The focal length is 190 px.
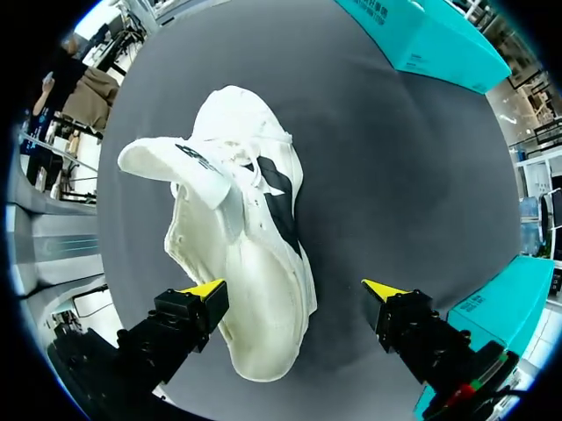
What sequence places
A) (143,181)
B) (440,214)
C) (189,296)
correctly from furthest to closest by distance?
(143,181), (440,214), (189,296)

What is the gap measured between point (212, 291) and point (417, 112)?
0.318 m

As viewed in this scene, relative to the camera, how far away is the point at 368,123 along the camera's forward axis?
0.202 metres

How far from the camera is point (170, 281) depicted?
8.36 inches

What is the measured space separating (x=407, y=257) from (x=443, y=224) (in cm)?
7.4

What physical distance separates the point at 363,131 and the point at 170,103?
1.029 feet

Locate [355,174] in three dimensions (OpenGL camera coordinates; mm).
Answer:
(70, 47, -202)

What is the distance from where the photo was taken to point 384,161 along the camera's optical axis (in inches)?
7.86

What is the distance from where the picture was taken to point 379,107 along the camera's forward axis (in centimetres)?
20.1

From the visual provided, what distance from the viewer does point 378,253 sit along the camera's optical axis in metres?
0.198

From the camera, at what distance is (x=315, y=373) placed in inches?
7.76

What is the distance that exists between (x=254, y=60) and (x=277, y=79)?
7.0cm

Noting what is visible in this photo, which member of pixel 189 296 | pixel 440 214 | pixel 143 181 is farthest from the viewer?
pixel 143 181

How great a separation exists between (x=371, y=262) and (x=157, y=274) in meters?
0.301

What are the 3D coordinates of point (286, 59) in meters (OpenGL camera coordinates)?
(-0.013, 0.244, -0.211)

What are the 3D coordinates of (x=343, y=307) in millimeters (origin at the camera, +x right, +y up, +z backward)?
(59, -110, -198)

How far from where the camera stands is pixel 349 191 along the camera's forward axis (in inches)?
7.93

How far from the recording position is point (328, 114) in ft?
0.672

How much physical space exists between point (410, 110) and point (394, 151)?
8.5 cm

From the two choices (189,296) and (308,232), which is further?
(308,232)

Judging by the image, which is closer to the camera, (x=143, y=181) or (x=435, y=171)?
(x=435, y=171)

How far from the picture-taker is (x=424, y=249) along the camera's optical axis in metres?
0.193
